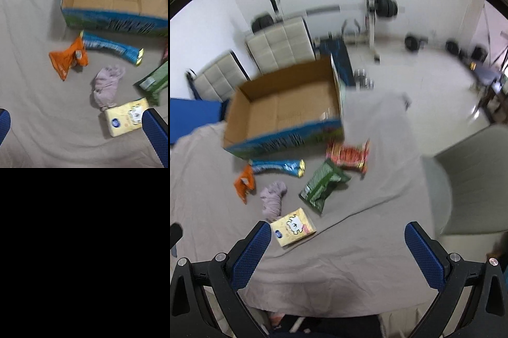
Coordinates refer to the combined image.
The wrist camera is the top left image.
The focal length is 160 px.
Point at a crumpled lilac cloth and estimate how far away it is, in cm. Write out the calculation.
Position in the image: (107, 85)
Edges: (100, 109), (112, 66)
Size in pixels = √((112 − 100)² + (109 − 66)²) = 45 px
Physical size ≈ 10.5 cm
Depth = focal length × physical size ÷ size in pixels = 160 × 10.5 ÷ 45 = 37.3 cm
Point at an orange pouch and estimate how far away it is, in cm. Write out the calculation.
Position in the image: (68, 58)
Edges: (53, 68), (85, 50)
Size in pixels = √((85 − 53)² + (68 − 50)²) = 37 px
Physical size ≈ 9.1 cm
Depth = focal length × physical size ÷ size in pixels = 160 × 9.1 ÷ 37 = 39.4 cm
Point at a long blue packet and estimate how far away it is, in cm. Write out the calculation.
Position in the image: (110, 47)
Edges: (82, 40), (142, 58)
Size in pixels = √((142 − 82)² + (58 − 40)²) = 63 px
Physical size ≈ 16.0 cm
Depth = focal length × physical size ÷ size in pixels = 160 × 16.0 ÷ 63 = 40.6 cm
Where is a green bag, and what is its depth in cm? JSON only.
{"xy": [160, 80], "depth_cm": 32.9}
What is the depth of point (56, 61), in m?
0.39
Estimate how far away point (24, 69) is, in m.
0.40
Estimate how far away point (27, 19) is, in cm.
44.8
